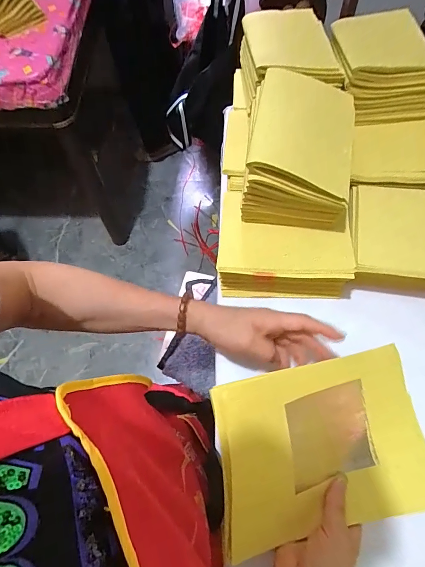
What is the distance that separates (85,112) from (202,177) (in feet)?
2.239

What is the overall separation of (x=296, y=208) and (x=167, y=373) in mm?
365

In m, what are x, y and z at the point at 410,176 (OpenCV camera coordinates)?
(0.263, -0.142, 0.443)

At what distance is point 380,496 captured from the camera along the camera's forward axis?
13.02 inches

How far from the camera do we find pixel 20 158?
1611mm

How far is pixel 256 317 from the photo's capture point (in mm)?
336

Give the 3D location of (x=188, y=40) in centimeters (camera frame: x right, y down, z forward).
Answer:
(-9.0, -89.6, 122.8)

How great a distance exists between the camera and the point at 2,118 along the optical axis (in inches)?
35.18

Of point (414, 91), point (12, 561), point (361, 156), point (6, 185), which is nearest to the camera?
point (12, 561)

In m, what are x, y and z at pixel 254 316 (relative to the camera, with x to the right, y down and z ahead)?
(0.043, 0.033, 0.338)

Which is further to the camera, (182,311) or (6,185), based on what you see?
(6,185)

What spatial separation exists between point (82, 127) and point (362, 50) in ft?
5.337

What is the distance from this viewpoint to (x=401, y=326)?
1.543 feet

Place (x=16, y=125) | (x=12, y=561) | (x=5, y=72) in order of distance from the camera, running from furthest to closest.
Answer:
(x=16, y=125), (x=5, y=72), (x=12, y=561)

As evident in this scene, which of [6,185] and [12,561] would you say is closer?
[12,561]

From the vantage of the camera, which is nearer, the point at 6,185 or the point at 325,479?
the point at 325,479

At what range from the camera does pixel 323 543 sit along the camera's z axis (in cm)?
29.8

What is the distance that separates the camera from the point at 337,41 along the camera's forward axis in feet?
1.620

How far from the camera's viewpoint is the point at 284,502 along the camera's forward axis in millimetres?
306

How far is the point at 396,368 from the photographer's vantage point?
37.3 centimetres

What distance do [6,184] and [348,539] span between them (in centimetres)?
194.5

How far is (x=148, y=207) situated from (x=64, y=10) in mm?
813
